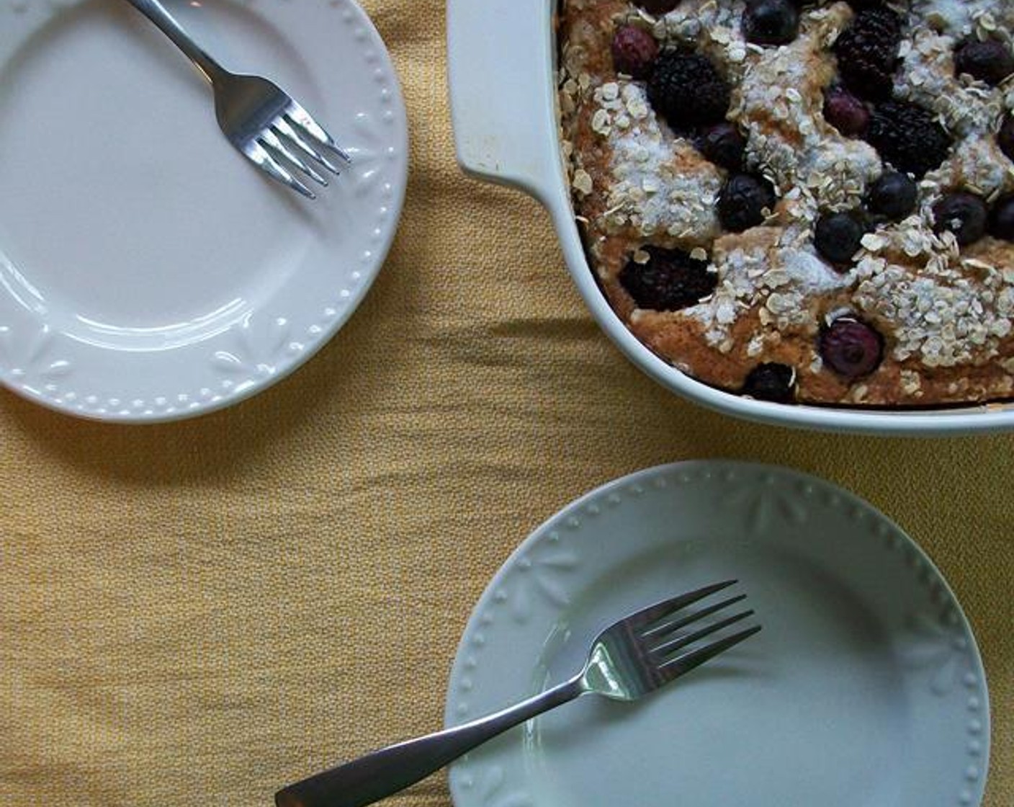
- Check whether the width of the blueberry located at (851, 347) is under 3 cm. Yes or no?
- Yes.
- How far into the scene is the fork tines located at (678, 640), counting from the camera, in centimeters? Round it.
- 56 cm.
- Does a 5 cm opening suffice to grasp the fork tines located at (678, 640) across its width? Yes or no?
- Yes.
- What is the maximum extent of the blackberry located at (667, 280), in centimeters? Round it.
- 3 cm.
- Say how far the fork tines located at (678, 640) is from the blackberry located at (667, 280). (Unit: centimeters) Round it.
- 11 cm.
